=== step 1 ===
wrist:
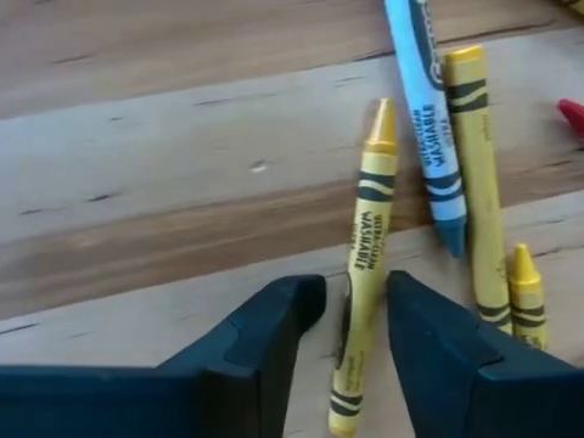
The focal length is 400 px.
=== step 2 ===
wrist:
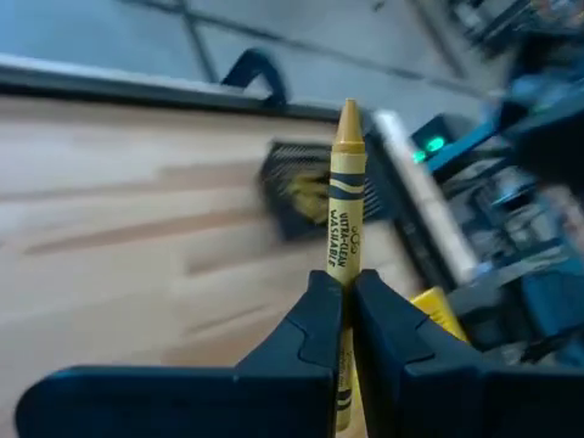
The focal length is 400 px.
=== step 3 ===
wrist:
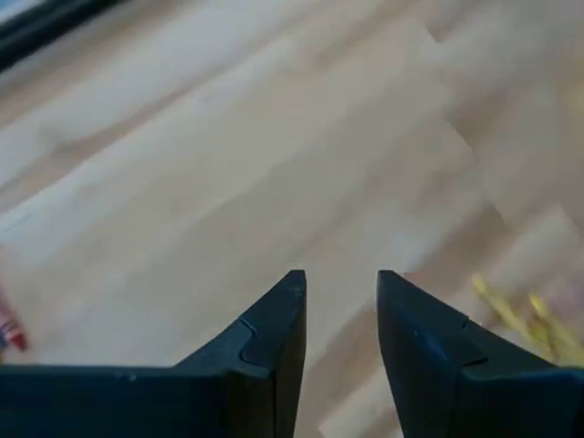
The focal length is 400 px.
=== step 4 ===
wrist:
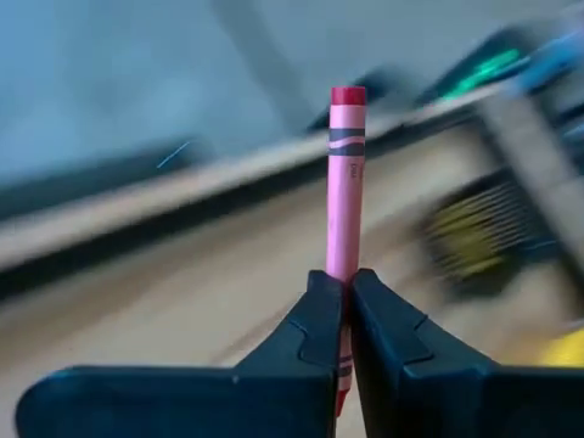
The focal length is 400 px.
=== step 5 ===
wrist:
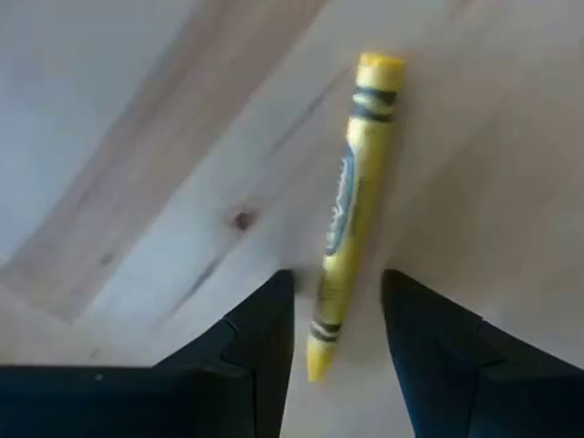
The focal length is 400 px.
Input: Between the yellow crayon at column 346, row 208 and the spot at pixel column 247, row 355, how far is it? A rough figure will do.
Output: 44 millimetres.
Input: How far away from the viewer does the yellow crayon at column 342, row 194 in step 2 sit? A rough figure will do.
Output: 96 millimetres.
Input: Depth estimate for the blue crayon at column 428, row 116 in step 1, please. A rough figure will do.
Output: 85 millimetres.
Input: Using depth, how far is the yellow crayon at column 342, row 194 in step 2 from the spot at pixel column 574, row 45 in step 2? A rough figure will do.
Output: 133 millimetres.
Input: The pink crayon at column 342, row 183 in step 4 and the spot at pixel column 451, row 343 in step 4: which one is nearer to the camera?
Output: The spot at pixel column 451, row 343 in step 4.
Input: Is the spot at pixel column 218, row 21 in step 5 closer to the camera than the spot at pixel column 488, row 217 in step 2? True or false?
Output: True.
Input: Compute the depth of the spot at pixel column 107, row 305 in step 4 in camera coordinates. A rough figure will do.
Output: 258 millimetres.
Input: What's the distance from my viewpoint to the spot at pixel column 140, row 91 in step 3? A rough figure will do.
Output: 320 millimetres.
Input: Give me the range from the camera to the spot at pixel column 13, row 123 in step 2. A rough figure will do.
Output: 325 millimetres.
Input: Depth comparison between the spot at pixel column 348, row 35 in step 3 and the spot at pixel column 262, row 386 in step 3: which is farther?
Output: The spot at pixel column 348, row 35 in step 3.
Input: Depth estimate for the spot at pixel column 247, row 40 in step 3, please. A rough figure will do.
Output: 336 millimetres.
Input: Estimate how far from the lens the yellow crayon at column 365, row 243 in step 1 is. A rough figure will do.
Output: 95 millimetres.
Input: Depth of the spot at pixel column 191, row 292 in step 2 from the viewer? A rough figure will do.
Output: 346 millimetres.
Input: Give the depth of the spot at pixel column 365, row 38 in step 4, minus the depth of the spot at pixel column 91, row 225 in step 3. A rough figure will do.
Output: 1584 millimetres.
